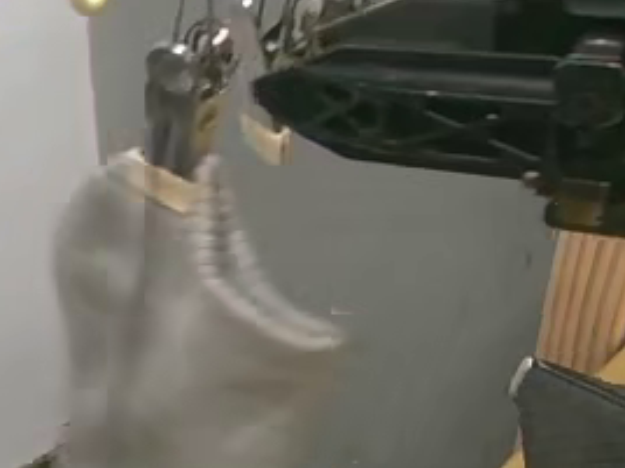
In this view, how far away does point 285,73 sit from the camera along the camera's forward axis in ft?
0.699

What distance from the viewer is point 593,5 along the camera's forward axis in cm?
19.1

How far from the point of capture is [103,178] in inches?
8.44

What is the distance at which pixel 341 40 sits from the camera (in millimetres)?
218

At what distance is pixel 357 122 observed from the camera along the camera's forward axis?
0.686ft

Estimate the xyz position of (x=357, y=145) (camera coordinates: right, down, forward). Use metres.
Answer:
(0.010, -0.020, 0.212)

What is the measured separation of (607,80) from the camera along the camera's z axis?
17.9cm

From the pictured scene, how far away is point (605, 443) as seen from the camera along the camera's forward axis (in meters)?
0.095

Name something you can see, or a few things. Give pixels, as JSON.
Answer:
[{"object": "hanging grey sock", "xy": [183, 420]}]

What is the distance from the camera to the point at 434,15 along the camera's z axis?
0.705 feet

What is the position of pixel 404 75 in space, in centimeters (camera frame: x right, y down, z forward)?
(1.9, -3.4, 20.3)

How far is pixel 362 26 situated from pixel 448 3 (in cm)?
2.0
